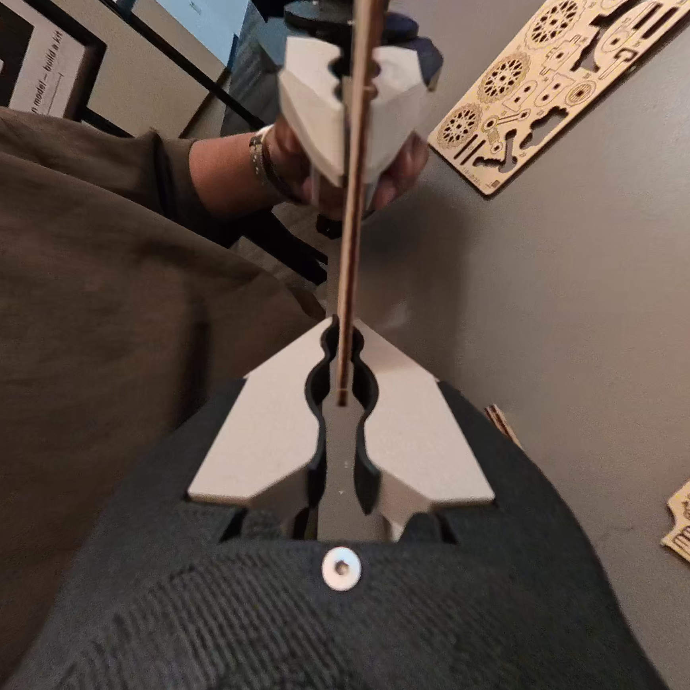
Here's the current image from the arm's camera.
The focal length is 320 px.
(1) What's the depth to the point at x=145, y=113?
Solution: The depth is 3.149 m.
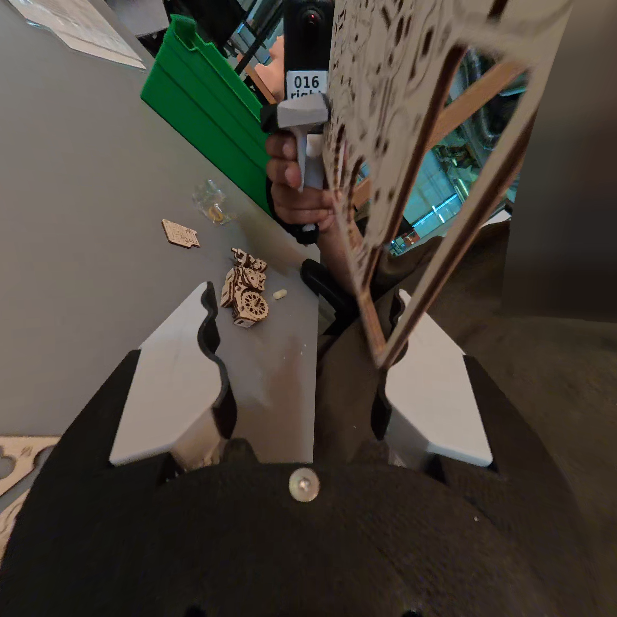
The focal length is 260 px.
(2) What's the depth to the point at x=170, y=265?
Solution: The depth is 0.224 m.
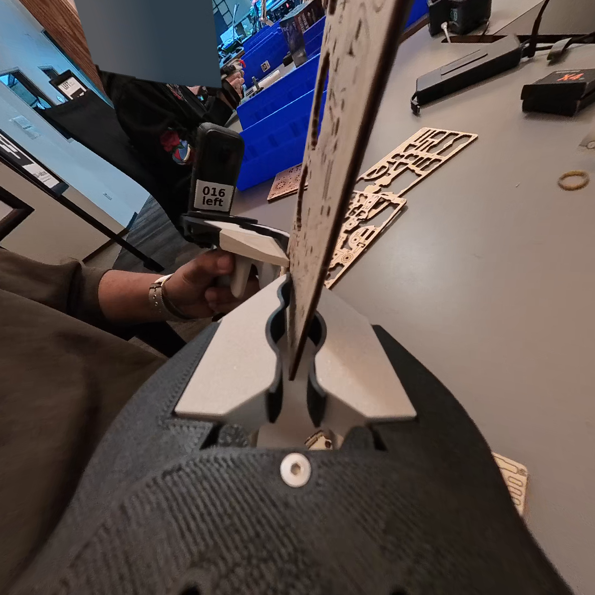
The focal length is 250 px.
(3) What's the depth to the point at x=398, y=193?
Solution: The depth is 0.318 m.
